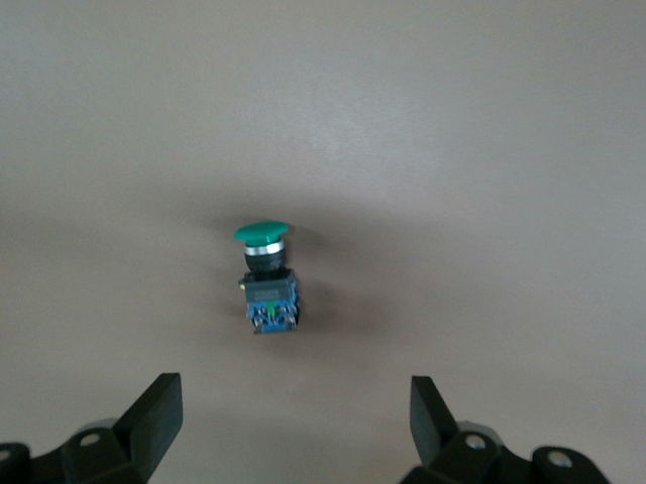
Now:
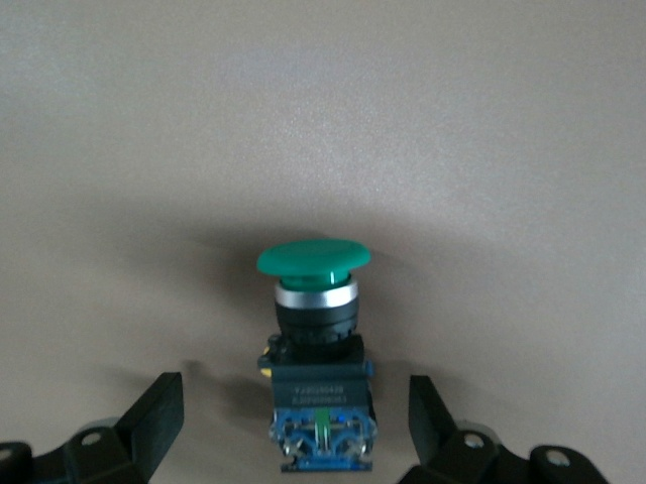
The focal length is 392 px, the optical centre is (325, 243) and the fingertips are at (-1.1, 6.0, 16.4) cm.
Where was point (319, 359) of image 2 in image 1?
[267, 278]
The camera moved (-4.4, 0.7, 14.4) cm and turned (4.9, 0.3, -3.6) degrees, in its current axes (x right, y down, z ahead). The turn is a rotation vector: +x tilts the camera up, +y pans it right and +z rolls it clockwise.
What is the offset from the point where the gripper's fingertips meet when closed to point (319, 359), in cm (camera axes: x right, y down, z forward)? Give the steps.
Same point in image 1: (267, 278)
Lens distortion: small
Without the rotation = (267, 278) rotated by (-4.9, -0.3, 3.6) degrees = (261, 308)
Disparity in x = 261 - 319 = -58 px
Pixels from centre = 261 - 325 = -64 px
Depth = (focal length · move right - pixels from centre · move ahead) / disparity = (392 · (-4.4) - (-64) · 14.4) / (-58) = (-1724.8 - (-921.6)) / (-58) = -803.2 / (-58) = 13.8 cm
Right of the camera = (x - centre x) · depth / focal length = (319 - 325) · 13.8 / 392 = -0.2 cm
Down from the camera = (y - centre y) · depth / focal length = (359 - 243) · 13.8 / 392 = 4.1 cm
From the fingertips = (right, down, depth) - fingertips = (-0.2, 4.1, 13.8) - (-1.1, 6.0, 16.4) = (0.9, -1.9, -2.6) cm
Would closing now pinch that exact spot? no
